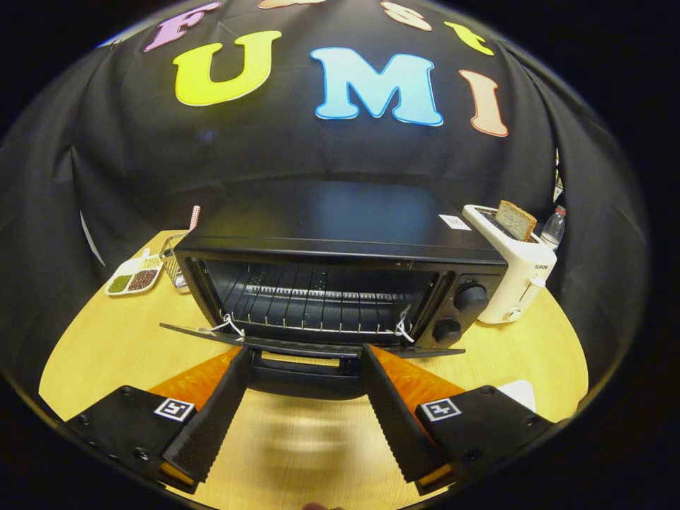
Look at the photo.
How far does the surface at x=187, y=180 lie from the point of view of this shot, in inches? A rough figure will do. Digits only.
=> 20
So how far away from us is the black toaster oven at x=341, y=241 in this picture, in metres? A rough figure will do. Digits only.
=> 0.20
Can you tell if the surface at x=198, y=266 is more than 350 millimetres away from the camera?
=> No
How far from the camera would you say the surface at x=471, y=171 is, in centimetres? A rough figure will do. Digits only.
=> 59
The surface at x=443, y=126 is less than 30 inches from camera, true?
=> Yes
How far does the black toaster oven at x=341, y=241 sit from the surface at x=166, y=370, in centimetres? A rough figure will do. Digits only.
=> 32
